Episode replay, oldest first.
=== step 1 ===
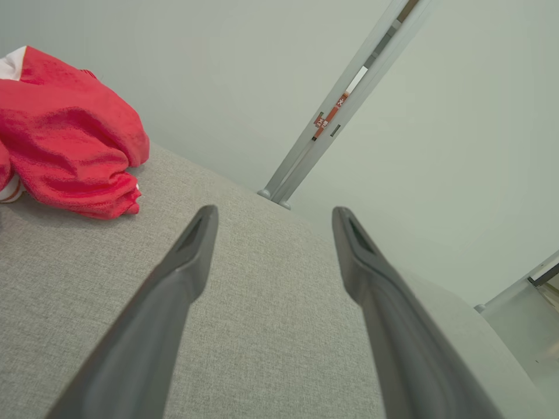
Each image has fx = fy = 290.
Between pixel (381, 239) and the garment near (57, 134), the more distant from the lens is pixel (381, 239).
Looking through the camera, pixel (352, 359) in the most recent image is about 0.302 meters away.
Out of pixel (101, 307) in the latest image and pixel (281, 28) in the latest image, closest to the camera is pixel (101, 307) in the latest image.
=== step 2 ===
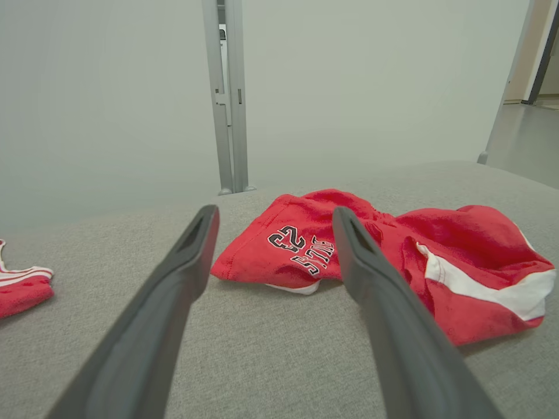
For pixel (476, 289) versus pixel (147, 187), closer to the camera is pixel (476, 289).
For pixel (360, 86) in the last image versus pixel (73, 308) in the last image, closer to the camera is pixel (73, 308) in the last image.
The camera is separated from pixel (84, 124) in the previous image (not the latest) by 0.227 meters.
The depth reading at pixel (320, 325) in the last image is 0.243 meters.
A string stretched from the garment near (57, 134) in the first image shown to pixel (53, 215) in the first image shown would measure 0.070 meters.
